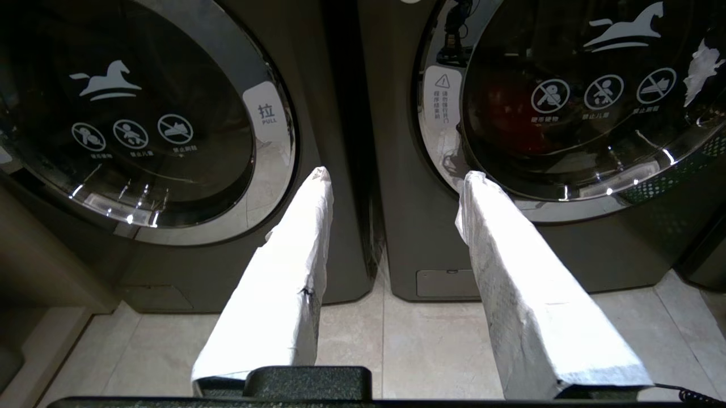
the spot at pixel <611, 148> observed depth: 63.6 centimeters.
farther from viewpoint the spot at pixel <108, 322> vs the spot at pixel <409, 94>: The spot at pixel <108, 322>.
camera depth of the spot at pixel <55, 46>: 54.0 centimeters.
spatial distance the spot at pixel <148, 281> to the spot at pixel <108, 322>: 27.5 centimeters.
